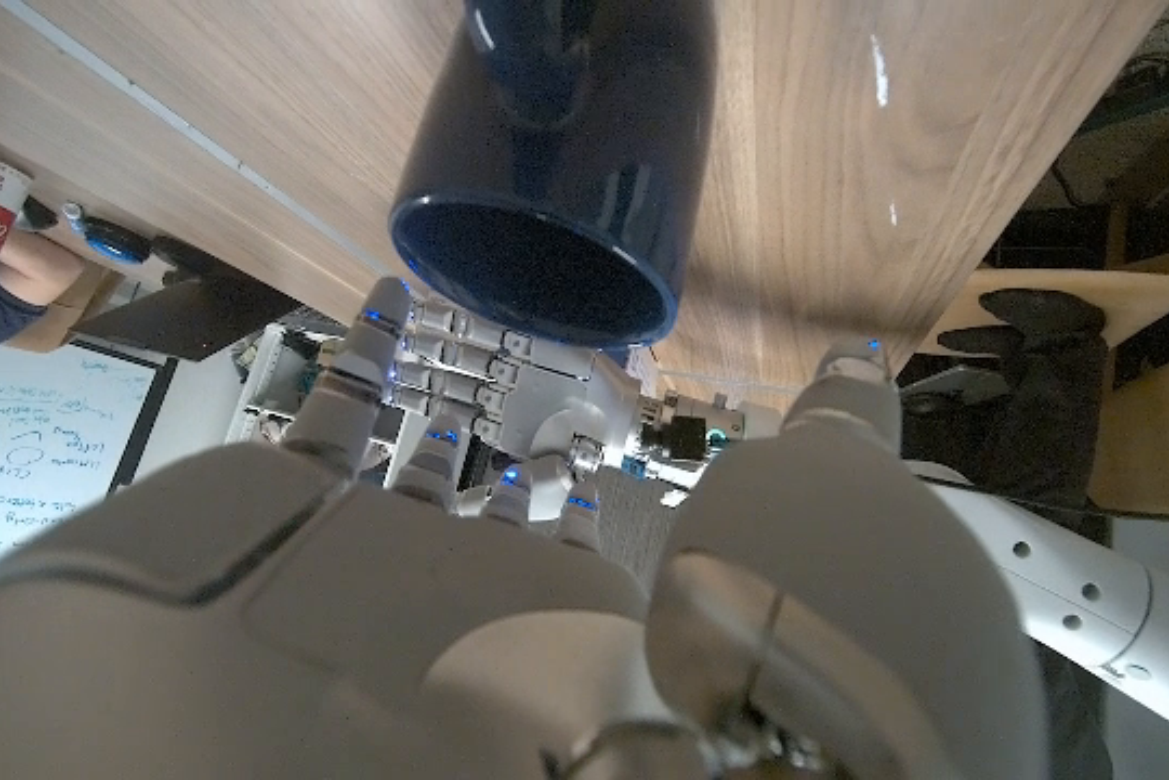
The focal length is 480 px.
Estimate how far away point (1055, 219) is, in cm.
140.6
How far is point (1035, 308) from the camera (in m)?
1.08
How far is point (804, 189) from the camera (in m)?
0.23
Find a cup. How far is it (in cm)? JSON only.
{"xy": [555, 131], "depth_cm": 10.2}
